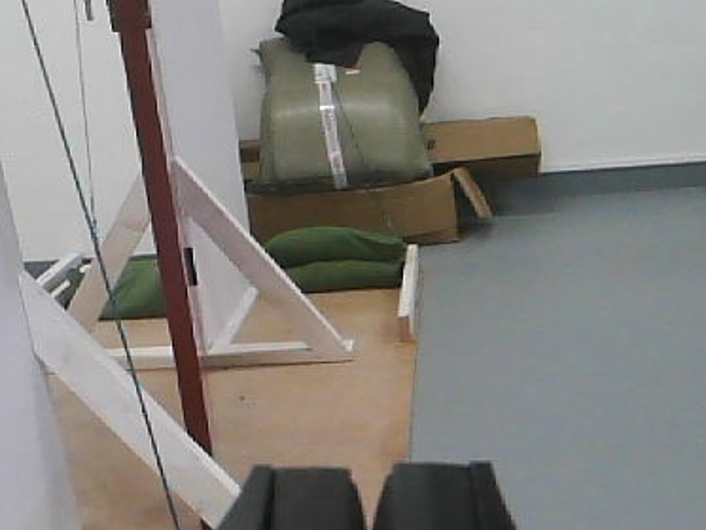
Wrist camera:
> Please report the distance between the lens and the spot at pixel (665, 211). (in m)
approximately 3.53 metres
> Judging by depth only, is the spot at pixel (277, 521) nearer to the viewer than the spot at pixel (587, 347)? (yes/no)
yes
> 5 metres — is the spot at pixel (404, 55) closer than that to the camera? (yes/no)
yes
> depth of the spot at pixel (300, 523)
(in m)
approximately 0.11 metres
> From this vantage point, how far off is the spot at pixel (682, 139) in m?
approximately 3.77 metres
> What's the camera depth reading for the spot at pixel (602, 343) in m?
approximately 2.44 metres
